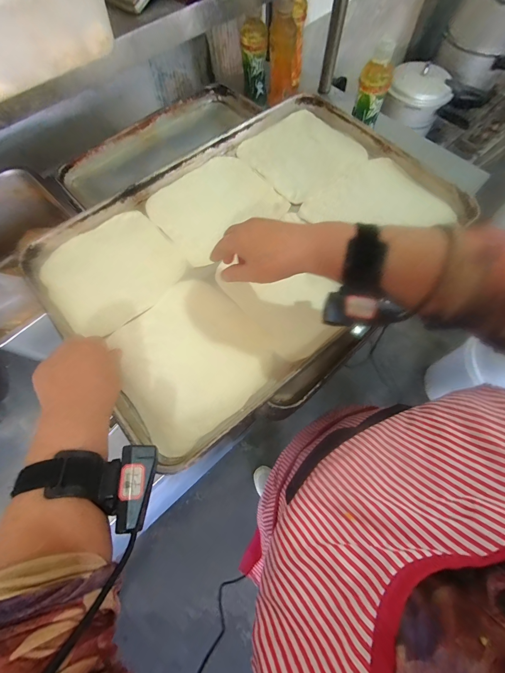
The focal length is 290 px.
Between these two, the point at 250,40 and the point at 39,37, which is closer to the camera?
the point at 39,37

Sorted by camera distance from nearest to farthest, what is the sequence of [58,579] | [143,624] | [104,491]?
[58,579], [104,491], [143,624]

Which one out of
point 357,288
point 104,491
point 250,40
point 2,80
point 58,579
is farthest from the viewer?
point 250,40

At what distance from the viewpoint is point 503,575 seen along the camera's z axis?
147 millimetres

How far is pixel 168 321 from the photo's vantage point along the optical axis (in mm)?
403

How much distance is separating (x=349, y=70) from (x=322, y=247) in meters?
1.551

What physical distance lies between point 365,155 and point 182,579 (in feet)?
4.692

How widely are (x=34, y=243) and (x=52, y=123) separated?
1.690ft

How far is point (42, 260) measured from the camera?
43.5 centimetres

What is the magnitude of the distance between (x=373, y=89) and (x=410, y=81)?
0.846 m

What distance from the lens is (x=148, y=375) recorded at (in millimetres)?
372

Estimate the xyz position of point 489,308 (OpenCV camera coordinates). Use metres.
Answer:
(0.205, -0.024, 0.252)

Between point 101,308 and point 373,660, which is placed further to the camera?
point 101,308

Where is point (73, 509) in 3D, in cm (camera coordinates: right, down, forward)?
(-13.8, 13.3, 22.4)

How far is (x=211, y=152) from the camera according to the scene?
51.4 cm

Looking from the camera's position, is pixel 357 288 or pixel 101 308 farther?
pixel 101 308

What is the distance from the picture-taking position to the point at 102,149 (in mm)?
562

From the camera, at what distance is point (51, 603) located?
0.183m

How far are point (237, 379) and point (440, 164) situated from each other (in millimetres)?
860

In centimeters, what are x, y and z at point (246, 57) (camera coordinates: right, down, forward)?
(-1.6, -70.8, 73.7)

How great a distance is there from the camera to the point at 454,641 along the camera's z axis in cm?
13.9

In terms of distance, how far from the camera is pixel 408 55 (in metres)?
1.426

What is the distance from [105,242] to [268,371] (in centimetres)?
32.7
